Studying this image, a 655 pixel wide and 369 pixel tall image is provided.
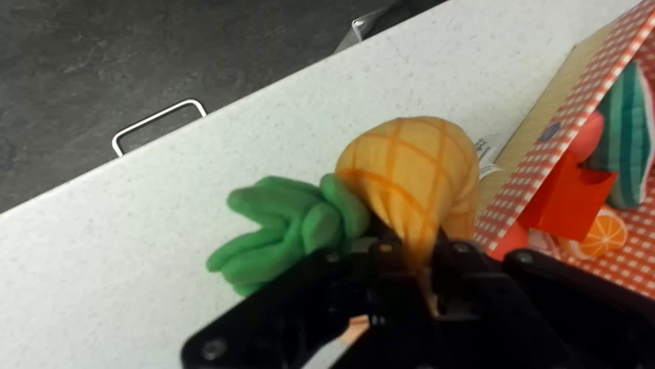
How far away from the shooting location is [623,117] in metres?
0.32

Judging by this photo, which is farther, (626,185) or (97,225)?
(626,185)

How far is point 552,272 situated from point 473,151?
61mm

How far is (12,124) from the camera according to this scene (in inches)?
42.27

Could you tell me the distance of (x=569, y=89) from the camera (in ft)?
1.00

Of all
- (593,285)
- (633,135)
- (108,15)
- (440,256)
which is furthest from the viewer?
(108,15)

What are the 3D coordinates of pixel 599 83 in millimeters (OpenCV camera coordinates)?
(189, -71, 263)

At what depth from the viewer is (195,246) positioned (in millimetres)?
333

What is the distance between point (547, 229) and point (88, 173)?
0.38 m

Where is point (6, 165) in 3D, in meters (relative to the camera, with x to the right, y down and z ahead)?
(-0.931, -0.055, 1.086)

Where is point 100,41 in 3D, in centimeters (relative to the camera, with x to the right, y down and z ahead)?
(-65.1, -40.9, 107.1)

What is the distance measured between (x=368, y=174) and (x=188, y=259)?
24.3cm

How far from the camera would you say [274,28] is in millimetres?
1137

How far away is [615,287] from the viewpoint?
10.5cm

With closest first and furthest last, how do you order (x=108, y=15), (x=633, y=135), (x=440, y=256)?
1. (x=440, y=256)
2. (x=633, y=135)
3. (x=108, y=15)

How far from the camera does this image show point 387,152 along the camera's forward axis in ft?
0.49

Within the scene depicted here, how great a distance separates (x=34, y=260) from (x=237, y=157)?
7.42 inches

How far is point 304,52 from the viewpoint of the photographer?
1162mm

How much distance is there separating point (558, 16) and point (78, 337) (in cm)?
52.1

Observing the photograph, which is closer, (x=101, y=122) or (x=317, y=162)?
(x=317, y=162)

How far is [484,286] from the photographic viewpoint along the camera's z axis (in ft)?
0.32

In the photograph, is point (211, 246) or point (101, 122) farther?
point (101, 122)

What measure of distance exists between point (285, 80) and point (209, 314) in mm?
222
